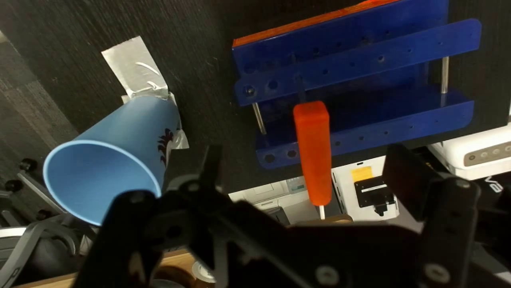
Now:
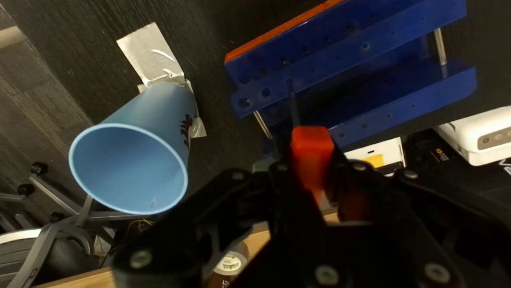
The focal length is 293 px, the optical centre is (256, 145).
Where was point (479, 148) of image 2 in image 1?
[465, 164]
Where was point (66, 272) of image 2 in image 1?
[49, 272]
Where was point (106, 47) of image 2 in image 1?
[91, 57]
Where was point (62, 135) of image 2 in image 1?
[53, 133]
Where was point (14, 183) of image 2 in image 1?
[2, 179]
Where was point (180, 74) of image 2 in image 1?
[164, 87]
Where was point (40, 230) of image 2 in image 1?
[25, 229]
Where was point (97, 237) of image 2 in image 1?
[84, 236]
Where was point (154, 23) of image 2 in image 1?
[139, 37]
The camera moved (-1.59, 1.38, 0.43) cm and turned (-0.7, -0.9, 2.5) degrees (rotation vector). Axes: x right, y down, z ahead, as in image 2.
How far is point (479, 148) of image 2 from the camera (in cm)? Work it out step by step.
In image 1: (465, 164)
Lens distortion: small
Corrected for the turn = (465, 164) rotated by (0.7, 0.9, -2.5) degrees = (472, 151)
Shift in x = 472 − 479 = -7 px, too small to triangulate
Estimated depth ≈ 96.7 cm
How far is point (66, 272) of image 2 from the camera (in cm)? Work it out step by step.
In image 1: (49, 272)
Lens distortion: small
Corrected for the turn = (49, 272) rotated by (0.7, 0.9, -2.5) degrees = (62, 275)
Shift in x = 62 − 66 = -4 px, too small to triangulate
Estimated depth ≈ 115.5 cm
